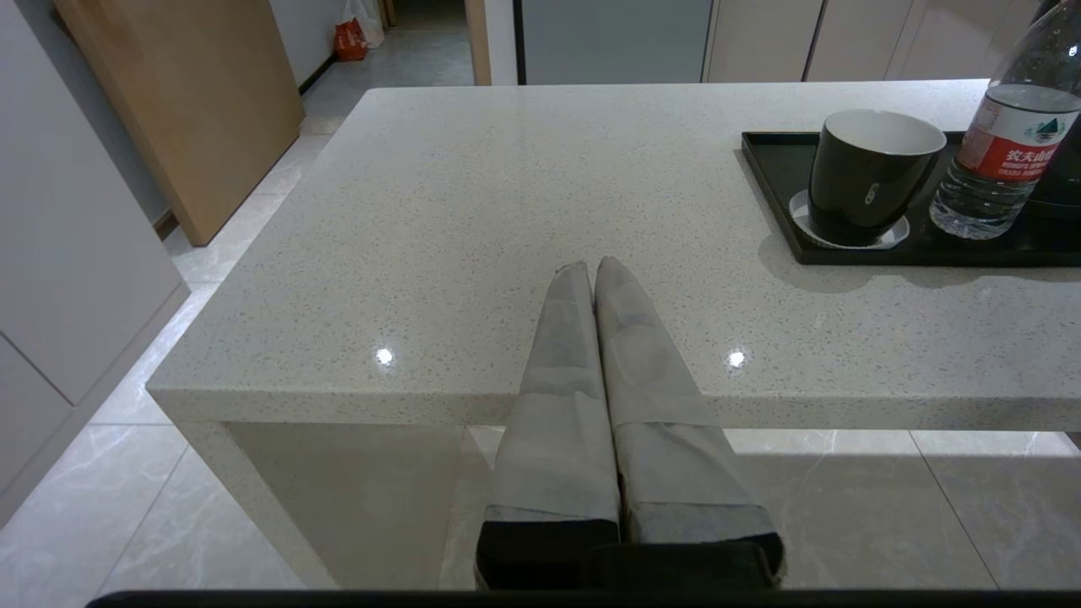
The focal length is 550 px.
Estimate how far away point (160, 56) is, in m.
1.750
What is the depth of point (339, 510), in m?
0.618
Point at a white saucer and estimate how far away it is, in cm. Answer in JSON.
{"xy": [895, 235], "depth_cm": 49.2}
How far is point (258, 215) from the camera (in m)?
2.130
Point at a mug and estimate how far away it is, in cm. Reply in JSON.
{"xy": [880, 146], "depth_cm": 45.6}
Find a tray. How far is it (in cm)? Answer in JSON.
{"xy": [1041, 241], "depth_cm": 49.1}
